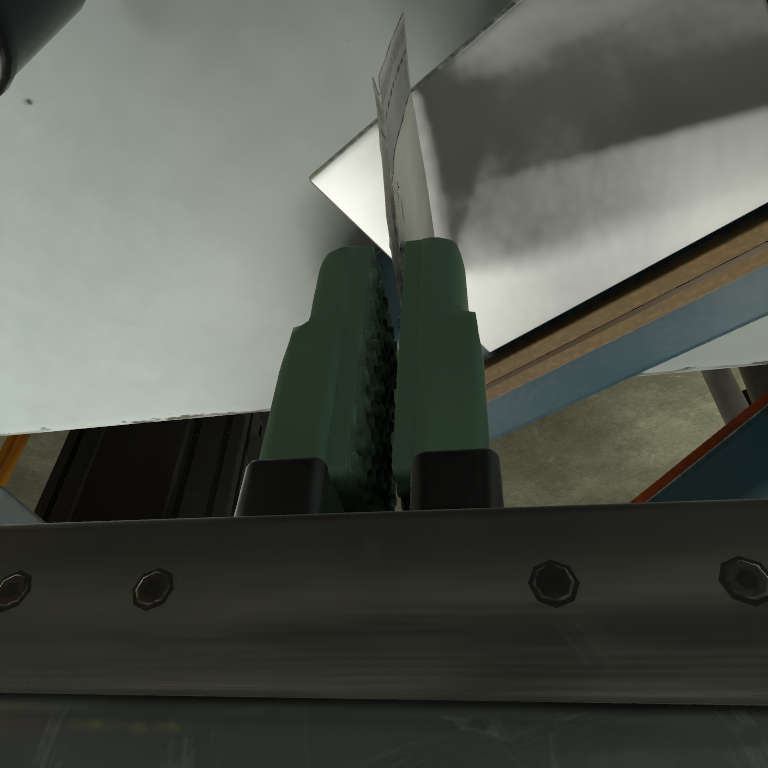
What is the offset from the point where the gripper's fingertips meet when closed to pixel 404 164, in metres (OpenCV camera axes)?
(0.000, -0.031, -0.002)

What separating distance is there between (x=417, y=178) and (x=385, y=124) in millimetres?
34

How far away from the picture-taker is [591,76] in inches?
6.15

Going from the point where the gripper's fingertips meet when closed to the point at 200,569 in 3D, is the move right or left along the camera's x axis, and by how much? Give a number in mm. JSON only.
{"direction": "left", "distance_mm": 25}

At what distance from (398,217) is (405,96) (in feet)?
0.148

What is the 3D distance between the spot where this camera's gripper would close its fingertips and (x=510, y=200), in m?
0.075

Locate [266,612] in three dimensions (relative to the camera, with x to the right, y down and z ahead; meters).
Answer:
(-0.012, 0.024, 0.064)

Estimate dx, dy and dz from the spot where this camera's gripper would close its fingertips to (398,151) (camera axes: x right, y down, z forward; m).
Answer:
(-0.001, -0.032, -0.008)

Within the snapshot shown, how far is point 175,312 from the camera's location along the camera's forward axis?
12.40 inches

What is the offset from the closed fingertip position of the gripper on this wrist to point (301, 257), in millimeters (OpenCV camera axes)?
(-43, -45, 157)

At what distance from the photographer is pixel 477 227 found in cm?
19.0

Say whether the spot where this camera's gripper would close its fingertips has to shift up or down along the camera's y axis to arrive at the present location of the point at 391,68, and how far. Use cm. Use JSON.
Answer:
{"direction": "up", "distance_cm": 4.9}

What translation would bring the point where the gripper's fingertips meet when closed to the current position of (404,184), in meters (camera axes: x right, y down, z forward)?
(0.000, -0.027, -0.002)

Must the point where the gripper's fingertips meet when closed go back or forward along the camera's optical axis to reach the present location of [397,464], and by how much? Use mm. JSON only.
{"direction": "back", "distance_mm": 48}

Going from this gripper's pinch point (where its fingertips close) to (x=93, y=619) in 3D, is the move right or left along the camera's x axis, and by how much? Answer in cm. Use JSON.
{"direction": "left", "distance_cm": 3.6}

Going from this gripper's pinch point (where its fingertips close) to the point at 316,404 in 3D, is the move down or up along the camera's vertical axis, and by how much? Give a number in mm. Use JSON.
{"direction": "down", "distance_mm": 18}

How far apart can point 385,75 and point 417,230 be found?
0.119 feet

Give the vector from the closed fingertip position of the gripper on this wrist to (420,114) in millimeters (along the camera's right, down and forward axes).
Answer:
(6, -58, 34)

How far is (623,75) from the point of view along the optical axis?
156 mm

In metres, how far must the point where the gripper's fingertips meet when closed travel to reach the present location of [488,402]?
0.135
